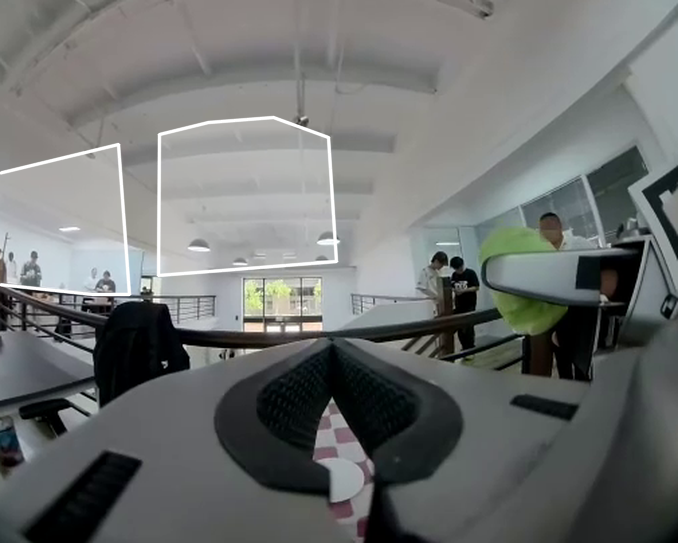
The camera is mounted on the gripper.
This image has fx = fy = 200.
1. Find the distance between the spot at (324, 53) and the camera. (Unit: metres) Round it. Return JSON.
{"estimate_m": 1.4}
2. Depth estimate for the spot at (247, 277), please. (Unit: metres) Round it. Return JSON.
{"estimate_m": 6.9}
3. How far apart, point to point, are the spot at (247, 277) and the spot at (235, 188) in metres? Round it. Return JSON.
{"estimate_m": 3.6}
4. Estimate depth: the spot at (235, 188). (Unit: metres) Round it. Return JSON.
{"estimate_m": 4.1}
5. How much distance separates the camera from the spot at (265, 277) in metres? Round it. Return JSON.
{"estimate_m": 6.9}
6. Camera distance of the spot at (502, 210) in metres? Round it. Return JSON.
{"estimate_m": 3.0}
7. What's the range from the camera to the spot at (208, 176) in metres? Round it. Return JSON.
{"estimate_m": 3.5}
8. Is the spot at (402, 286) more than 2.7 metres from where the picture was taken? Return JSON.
{"estimate": true}
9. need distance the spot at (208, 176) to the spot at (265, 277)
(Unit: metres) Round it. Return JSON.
{"estimate_m": 4.0}
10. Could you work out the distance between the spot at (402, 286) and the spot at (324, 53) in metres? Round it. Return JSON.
{"estimate_m": 3.9}
